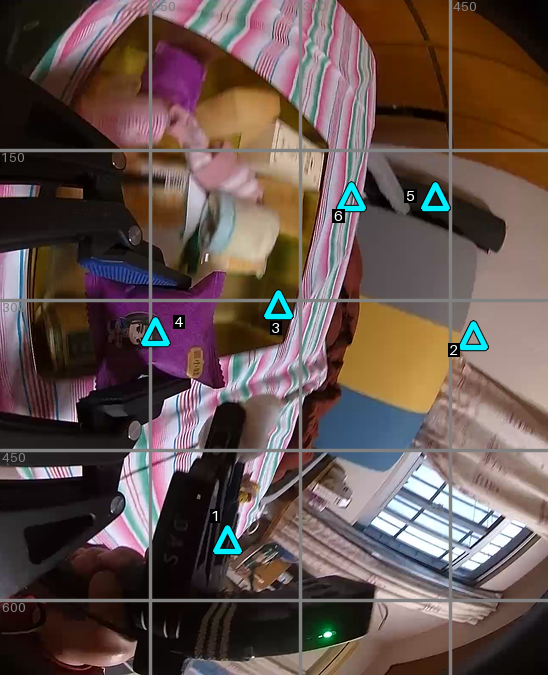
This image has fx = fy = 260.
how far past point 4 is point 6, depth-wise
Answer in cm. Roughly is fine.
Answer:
32 cm
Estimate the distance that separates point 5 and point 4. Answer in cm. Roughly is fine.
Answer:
120 cm
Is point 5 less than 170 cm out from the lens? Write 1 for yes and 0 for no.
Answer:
1
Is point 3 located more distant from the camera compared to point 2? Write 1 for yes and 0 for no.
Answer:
0
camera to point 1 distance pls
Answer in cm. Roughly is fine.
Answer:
14 cm
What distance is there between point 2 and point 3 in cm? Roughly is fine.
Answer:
113 cm
